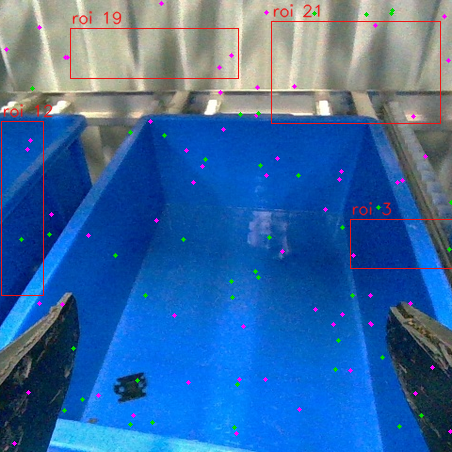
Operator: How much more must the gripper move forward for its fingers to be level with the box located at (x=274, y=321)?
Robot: Approximately 0.294 m.
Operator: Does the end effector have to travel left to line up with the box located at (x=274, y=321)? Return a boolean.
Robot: False
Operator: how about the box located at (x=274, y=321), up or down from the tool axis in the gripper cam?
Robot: Down.
